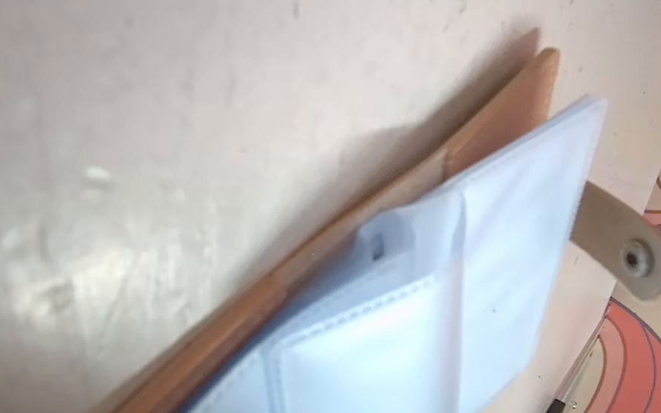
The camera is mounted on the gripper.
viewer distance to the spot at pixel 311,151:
74 millimetres
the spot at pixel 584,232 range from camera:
162 millimetres
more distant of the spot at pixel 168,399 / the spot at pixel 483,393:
The spot at pixel 483,393
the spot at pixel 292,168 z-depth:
72 millimetres
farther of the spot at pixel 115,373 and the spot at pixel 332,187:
The spot at pixel 332,187
